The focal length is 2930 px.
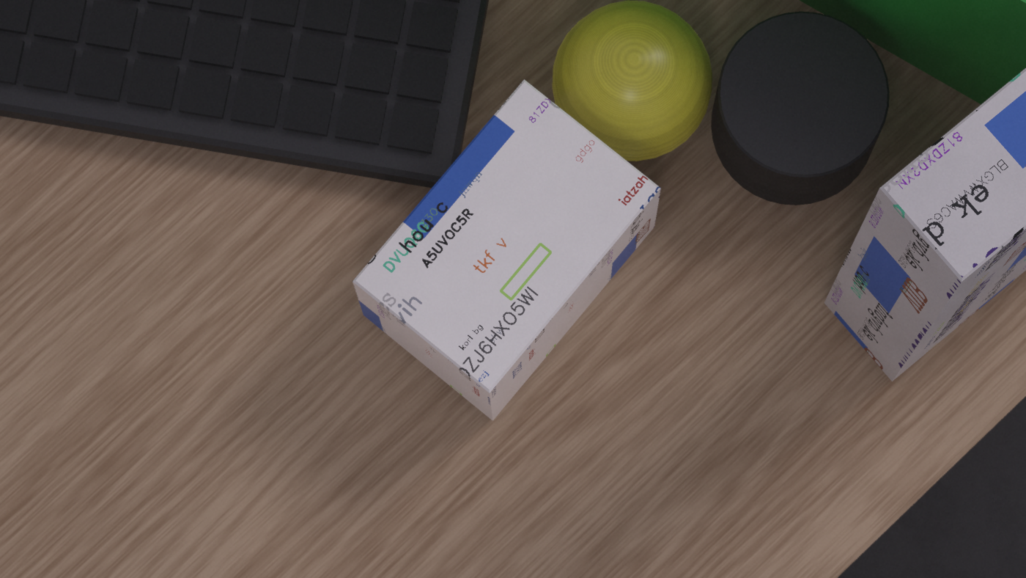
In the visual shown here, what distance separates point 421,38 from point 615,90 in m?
0.08

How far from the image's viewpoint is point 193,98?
1049mm

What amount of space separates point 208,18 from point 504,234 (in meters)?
0.15

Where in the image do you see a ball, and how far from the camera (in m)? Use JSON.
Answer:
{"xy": [634, 78], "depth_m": 1.008}

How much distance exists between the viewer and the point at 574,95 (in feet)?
3.34

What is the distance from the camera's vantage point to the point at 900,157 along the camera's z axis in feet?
3.48

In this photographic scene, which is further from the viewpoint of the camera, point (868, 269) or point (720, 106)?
point (720, 106)

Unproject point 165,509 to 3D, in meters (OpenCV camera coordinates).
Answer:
(-0.123, 0.078, 1.037)

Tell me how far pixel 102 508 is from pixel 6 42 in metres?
0.17

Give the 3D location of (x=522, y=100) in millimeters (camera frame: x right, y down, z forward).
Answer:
(3, -64, 1000)

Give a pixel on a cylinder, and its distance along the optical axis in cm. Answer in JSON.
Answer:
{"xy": [799, 108], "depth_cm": 101.7}

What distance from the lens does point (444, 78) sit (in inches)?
41.31

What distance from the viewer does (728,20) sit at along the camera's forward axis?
1070 millimetres

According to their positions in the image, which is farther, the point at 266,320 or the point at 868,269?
the point at 266,320

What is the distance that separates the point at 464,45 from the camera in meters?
1.05

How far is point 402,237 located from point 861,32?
195 mm

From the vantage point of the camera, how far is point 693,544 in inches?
40.65

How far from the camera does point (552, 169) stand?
1.00 m

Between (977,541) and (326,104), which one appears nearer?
(326,104)
